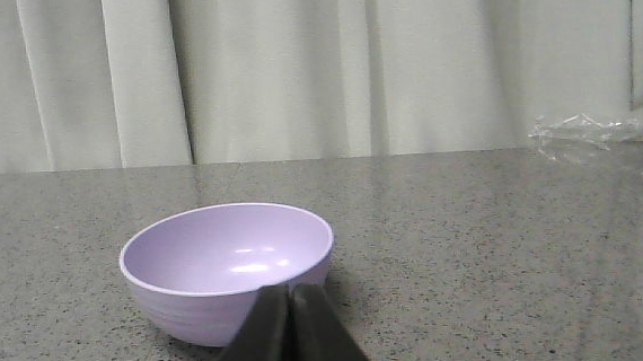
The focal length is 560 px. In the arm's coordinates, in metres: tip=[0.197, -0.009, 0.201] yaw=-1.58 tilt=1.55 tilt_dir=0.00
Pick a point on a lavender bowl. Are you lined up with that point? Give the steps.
Lavender bowl: pixel (195, 269)
Where the gripper would land if lowered vertically: below the image
Error right in the image ~ -0.070 m
Error up in the image ~ 0.246 m
Image right, in the arm's axes = (cos(yaw), sin(yaw)) = (cos(-1.58), sin(-1.58)) = (-0.009, -1.000)
Image up, in the arm's axes = (-sin(yaw), cos(yaw)) = (1.000, -0.009)
Move = error right * image right + error up * image up = -0.070 * (-0.009, -1.000) + 0.246 * (1.000, -0.009) = (0.247, 0.068) m
Goal = tip + move = (0.197, -0.009) + (0.247, 0.068) = (0.444, 0.059) m
Distance to move = sqrt(0.247**2 + 0.068**2) = 0.256 m
Lined up (within 0.02 m)? 0.256 >= 0.02, so no
